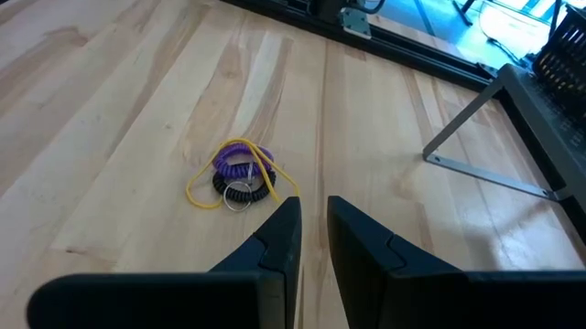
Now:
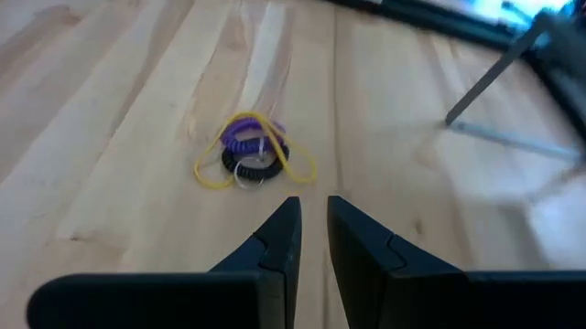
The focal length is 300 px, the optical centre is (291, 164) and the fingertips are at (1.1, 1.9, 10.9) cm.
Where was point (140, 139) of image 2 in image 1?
[137, 159]
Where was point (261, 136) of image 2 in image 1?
[250, 162]
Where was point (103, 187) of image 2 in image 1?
[99, 203]
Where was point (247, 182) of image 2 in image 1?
[235, 204]
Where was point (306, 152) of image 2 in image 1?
[291, 178]
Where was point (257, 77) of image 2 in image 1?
[251, 104]
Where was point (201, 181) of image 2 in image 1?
[192, 201]
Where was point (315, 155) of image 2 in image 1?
[299, 182]
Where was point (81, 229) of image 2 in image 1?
[75, 242]
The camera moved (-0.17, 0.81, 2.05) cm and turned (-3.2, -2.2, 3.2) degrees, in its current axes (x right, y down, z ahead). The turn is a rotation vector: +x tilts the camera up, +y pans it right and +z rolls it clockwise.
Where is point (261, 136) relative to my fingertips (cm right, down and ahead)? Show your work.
Same point in image 1: (250, 162)
Lens distortion: small
Corrected for the turn = (250, 162) rotated by (3.2, 2.2, -3.2) degrees = (261, 147)
Shift in y = 147 - 136 = 11 px
Pixels from centre = 147 - 164 = -17 px
Depth = (focal length * move down - pixels from centre * move ahead) / shift = (300 * 0.81 - (-17) * 2.05) / 11 = (243 - (-34.85)) / 11 = 277.85 / 11 = 25.3 cm
Right of the camera = (x - centre x) * depth / focal length = (261 - 291) * 25.3 / 300 = -2.5 cm
Down from the camera = (y - centre y) * depth / focal length = (136 - 164) * 25.3 / 300 = -2.4 cm
Offset = (right, down, depth) - fingertips = (-2.5, -2.4, 25.3) - (1.1, 1.9, 10.9) = (-3.6, -4.3, 14.4) cm
Between the fingers? no
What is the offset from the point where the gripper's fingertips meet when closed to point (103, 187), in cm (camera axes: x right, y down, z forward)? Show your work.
Same point in image 1: (99, 203)
Lens distortion: small
Corrected for the turn = (99, 203) rotated by (3.2, 2.2, -3.2) degrees = (118, 195)
Shift in x = 118 - 103 = 15 px
Pixels from centre = 118 - 291 = -173 px
Depth = (focal length * move right - pixels from centre * move ahead) / shift = (300 * (-0.17) - (-173) * 2.05) / 15 = (-51 - (-354.65)) / 15 = 303.65 / 15 = 20.2 cm
Right of the camera ≈ -12.8 cm
Down from the camera ≈ 1.6 cm
Offset = (right, down, depth) - fingertips = (-12.8, 1.6, 20.2) - (1.1, 1.9, 10.9) = (-13.9, -0.3, 9.3) cm
Between the fingers? no
